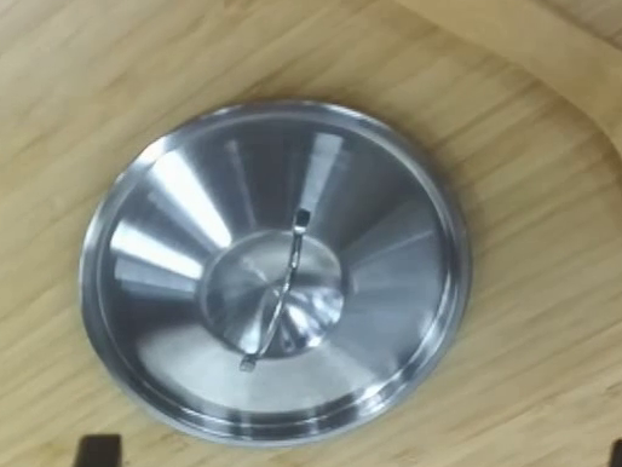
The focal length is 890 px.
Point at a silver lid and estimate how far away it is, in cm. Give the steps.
Position in the image: (277, 267)
Endpoints: (80, 286), (468, 260)
Size in pixels = sqrt((468 - 80)**2 + (286 - 260)**2) = 389 px
Actual size ~ 11.8 cm
Depth = focal length * actual size / size in pixels = 890 * 11.8 / 389 = 27.0 cm
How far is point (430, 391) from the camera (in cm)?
30.4
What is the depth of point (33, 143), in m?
0.251
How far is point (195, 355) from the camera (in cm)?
28.7
